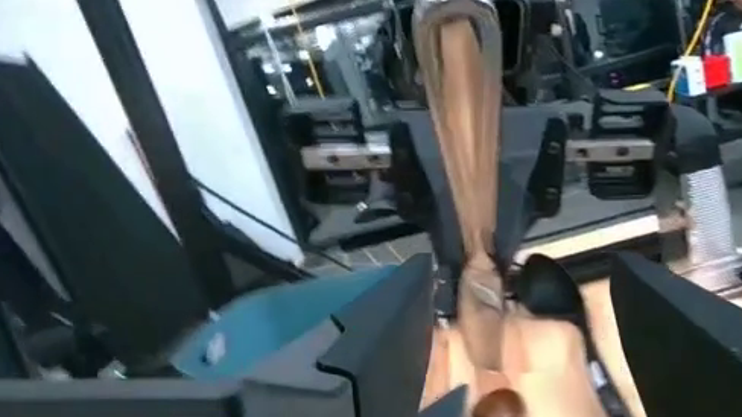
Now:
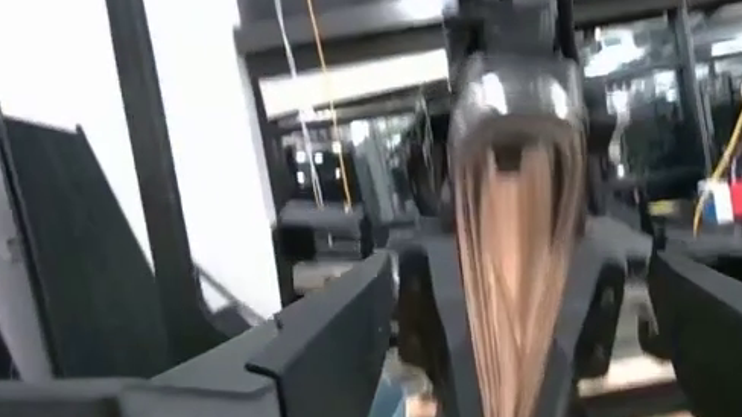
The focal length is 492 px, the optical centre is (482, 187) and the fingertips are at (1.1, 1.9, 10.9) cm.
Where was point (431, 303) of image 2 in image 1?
[416, 163]
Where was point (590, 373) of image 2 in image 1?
[546, 213]
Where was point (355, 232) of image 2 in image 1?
[347, 114]
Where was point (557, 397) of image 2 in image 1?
[514, 215]
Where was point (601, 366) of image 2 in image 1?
[553, 204]
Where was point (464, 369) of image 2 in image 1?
[446, 204]
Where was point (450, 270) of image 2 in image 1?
[429, 138]
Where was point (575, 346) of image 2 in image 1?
[528, 182]
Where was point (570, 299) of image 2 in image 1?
[523, 147]
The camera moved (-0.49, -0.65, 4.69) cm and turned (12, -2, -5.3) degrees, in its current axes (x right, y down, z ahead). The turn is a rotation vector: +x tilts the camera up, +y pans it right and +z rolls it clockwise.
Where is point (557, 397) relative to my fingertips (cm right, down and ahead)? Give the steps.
Match in image 1: (514, 215)
Lens distortion: small
Corrected for the turn = (514, 215) rotated by (-12, 2, 5.3) degrees = (525, 325)
Disparity in y = 325 − 397 = -72 px
Pixels from centre = 325 − 187 = 138 px
Depth = (focal length × move down − pixels from centre × move ahead) ÷ disparity = (492 × (-0.65) − 138 × 4.69) ÷ (-72) = (-319.8 − 647.22) ÷ (-72) = -967.02 ÷ (-72) = 13.4 cm
Right of the camera = (x − centre x) × depth ÷ focal length = (557 − 482) × 13.4 ÷ 492 = 2.0 cm
Down from the camera = (y − centre y) × depth ÷ focal length = (397 − 187) × 13.4 ÷ 492 = 5.7 cm
Offset = (right, down, depth) − fingertips = (2.0, 5.7, 13.4) − (1.1, 1.9, 10.9) = (0.9, 3.8, 2.5) cm
Between the fingers? no
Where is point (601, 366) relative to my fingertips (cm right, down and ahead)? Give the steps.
Match in image 1: (553, 204)
Lens distortion: small
Corrected for the turn = (553, 204) rotated by (-12, 2, 5.3) degrees = (566, 317)
Disparity in y = 317 − 366 = -49 px
Pixels from centre = 317 − 187 = 130 px
Depth = (focal length × move down − pixels from centre × move ahead) ÷ disparity = (492 × (-0.65) − 130 × 4.69) ÷ (-49) = (-319.8 − 609.7) ÷ (-49) = -929.5 ÷ (-49) = 19.0 cm
Right of the camera = (x − centre x) × depth ÷ focal length = (601 − 482) × 19.0 ÷ 492 = 4.6 cm
Down from the camera = (y − centre y) × depth ÷ focal length = (366 − 187) × 19.0 ÷ 492 = 6.9 cm
Offset = (right, down, depth) − fingertips = (4.6, 6.9, 19.0) − (1.1, 1.9, 10.9) = (3.5, 5.0, 8.1) cm
Between the fingers? no
